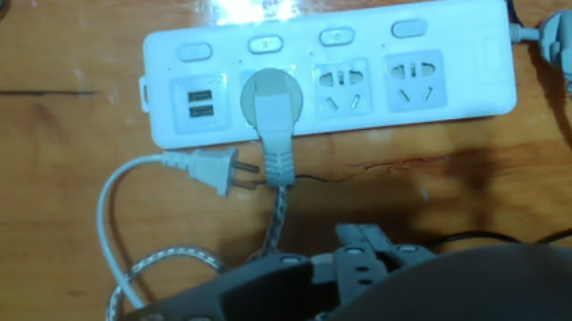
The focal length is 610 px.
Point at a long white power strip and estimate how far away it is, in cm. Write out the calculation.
Location: (403, 64)
Edge pixels: (319, 15), (332, 132)
Size in the image = √((332 − 319)² + (132 − 15)²) = 118 px
True size ≈ 6.9 cm
Depth = focal length × true size ÷ size in the image = 610 × 6.9 ÷ 118 = 35.7 cm
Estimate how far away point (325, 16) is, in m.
0.359
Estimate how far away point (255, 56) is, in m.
0.360
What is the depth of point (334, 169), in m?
0.389
